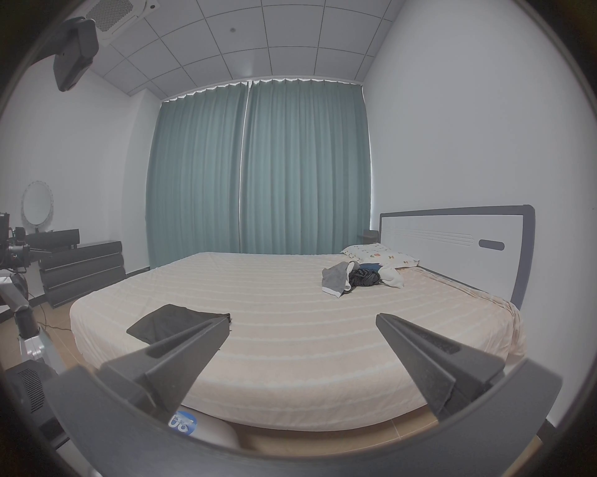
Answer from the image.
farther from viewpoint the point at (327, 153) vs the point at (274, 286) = point at (327, 153)
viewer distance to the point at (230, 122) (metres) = 1.83
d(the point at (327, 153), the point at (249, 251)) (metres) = 1.62
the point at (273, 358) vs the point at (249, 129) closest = point at (273, 358)
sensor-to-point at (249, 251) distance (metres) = 2.05
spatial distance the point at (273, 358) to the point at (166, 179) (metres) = 2.71
